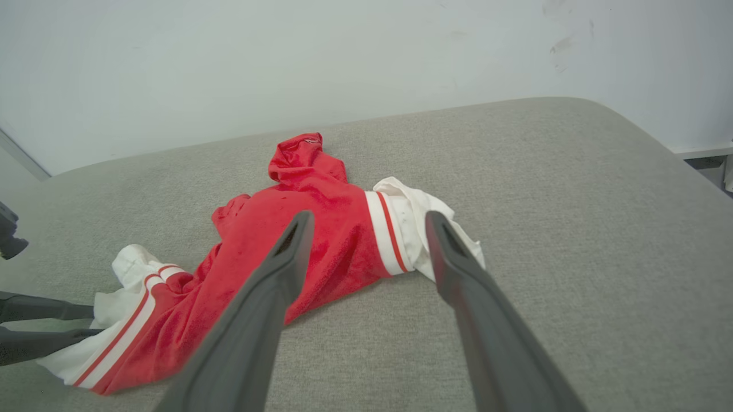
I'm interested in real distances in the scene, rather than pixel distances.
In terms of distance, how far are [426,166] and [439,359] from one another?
203 mm

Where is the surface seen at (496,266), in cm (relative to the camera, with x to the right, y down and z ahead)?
(10.6, 5.1, 22.3)

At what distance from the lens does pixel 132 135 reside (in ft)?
2.304

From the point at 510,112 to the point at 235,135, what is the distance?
0.607 meters

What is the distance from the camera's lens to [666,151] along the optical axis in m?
0.304

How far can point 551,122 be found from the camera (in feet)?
1.203

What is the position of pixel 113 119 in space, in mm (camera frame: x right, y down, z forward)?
(-628, -206, 673)

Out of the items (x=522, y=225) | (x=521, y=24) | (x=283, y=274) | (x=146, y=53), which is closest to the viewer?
(x=283, y=274)

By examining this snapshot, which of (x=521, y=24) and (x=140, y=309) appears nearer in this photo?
(x=140, y=309)

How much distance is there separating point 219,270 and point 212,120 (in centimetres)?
58.7

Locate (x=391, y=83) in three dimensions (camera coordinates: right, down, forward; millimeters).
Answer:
(57, -255, 597)

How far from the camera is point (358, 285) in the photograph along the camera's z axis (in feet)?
0.717

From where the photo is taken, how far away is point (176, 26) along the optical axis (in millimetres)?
534

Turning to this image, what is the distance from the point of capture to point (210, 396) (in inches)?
2.03

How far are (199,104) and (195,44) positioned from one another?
0.133 m

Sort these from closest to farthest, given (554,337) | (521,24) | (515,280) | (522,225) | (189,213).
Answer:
(554,337) < (515,280) < (522,225) < (189,213) < (521,24)

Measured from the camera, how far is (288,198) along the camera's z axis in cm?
25.5

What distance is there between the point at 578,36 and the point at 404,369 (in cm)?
67.2

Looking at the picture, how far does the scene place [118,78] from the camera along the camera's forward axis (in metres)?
0.605

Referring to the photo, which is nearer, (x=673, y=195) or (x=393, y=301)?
(x=393, y=301)

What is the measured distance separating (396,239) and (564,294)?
13.1 centimetres

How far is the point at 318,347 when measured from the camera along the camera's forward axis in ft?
0.662

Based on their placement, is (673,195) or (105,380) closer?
(105,380)
